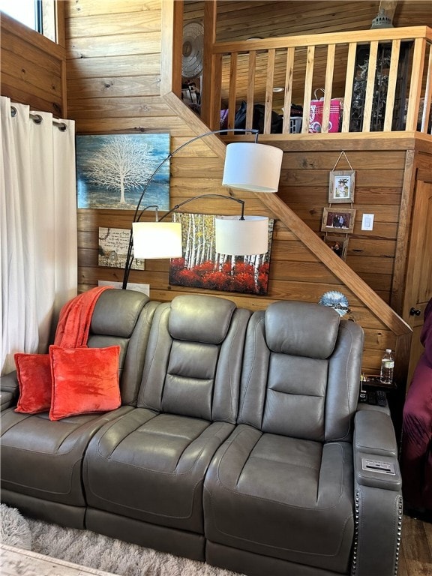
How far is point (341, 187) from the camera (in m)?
3.176
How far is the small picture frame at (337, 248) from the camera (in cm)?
330.3
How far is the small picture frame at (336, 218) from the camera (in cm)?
327.5
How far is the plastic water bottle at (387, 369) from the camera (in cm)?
252.3
